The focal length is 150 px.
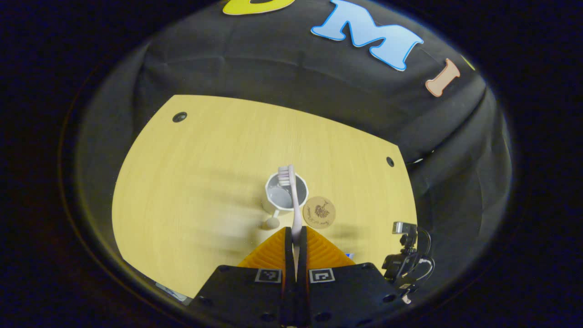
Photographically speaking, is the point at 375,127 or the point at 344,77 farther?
the point at 375,127

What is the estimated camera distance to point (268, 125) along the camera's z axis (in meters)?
0.479

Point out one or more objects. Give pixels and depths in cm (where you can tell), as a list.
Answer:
- coaster [319,212]: 37.8 cm
- cup [286,193]

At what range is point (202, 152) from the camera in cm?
35.8

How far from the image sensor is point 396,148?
27.36 inches

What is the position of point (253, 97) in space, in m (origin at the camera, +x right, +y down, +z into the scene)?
(-0.168, -0.345, 0.556)

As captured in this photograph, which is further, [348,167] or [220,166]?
[348,167]

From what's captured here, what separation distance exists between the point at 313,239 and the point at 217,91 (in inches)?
27.69

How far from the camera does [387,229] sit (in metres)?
0.392

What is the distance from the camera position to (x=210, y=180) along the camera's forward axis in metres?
0.334

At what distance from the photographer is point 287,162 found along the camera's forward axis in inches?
16.84

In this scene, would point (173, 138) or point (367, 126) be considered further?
point (367, 126)

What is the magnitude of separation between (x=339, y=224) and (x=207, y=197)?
1.192 ft

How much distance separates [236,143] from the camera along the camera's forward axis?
408 mm

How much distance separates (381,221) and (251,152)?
505 millimetres

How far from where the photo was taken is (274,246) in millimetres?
98

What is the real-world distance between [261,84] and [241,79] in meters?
0.091

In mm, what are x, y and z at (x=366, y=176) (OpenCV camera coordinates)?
(277, 39, 495)
